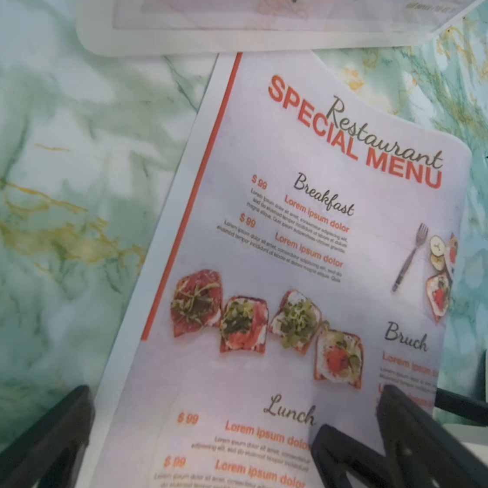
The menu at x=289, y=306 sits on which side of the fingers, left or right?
Right, judging by the image.
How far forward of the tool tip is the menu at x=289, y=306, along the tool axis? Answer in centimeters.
Roughly 5.2 centimeters ahead of the tips.
